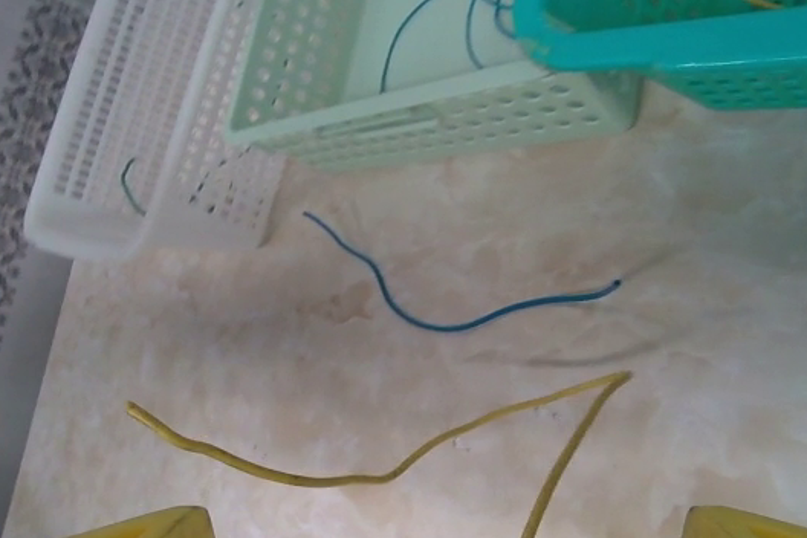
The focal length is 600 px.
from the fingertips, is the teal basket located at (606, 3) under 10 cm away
No.
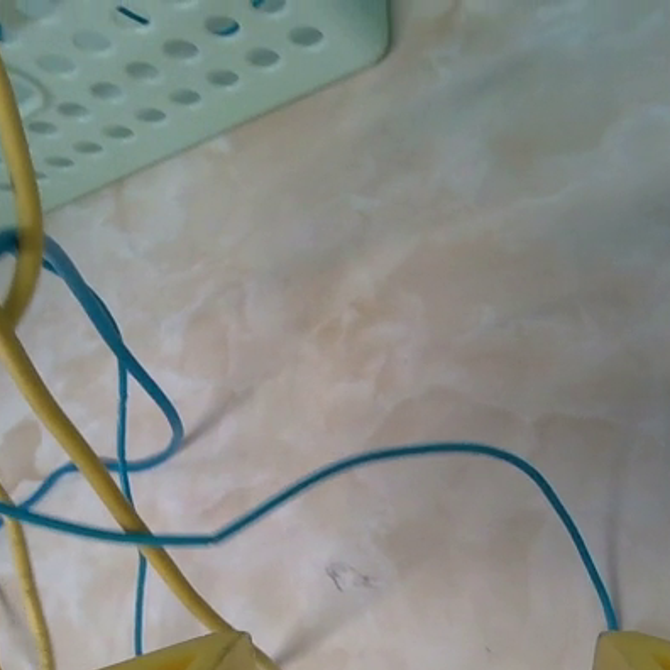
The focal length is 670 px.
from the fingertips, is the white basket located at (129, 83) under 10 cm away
No.
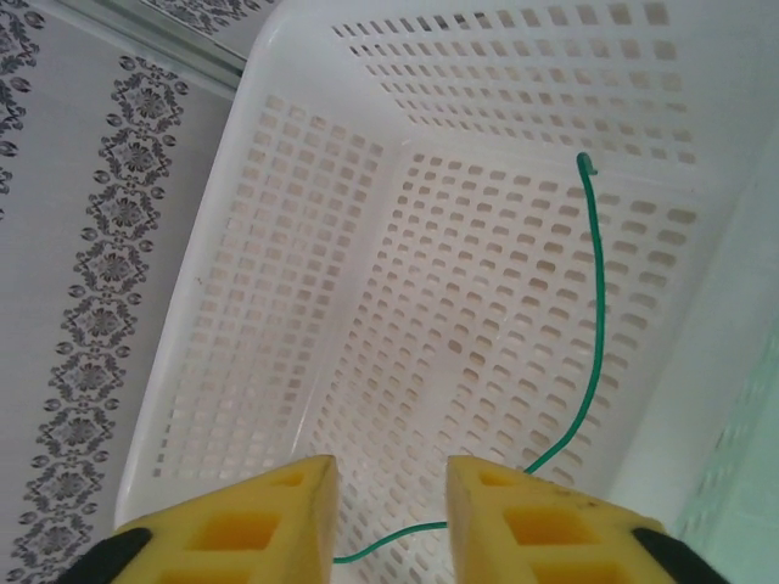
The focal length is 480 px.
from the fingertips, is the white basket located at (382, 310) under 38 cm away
Yes.
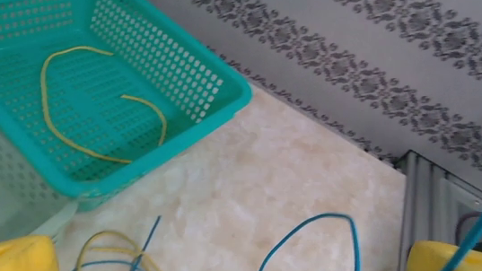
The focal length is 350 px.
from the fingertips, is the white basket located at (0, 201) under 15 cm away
No.
